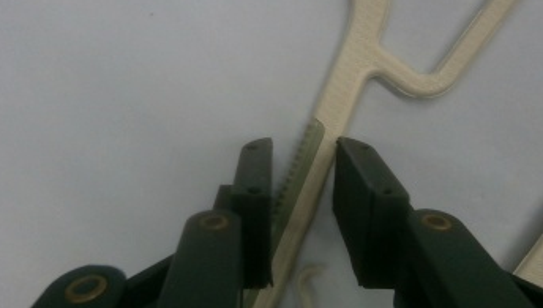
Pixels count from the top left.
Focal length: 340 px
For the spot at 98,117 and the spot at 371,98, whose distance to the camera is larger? Between the spot at 98,117 and the spot at 371,98, the one lying at greater depth is the spot at 98,117.
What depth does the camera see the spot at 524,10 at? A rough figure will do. The camera depth at the spot at 524,10 is 106 mm.
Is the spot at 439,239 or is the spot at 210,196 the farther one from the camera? Between the spot at 439,239 and the spot at 210,196, the one lying at greater depth is the spot at 210,196.
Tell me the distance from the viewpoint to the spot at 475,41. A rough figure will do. The distance from the camera to the spot at 475,41 comes out to 106 mm.
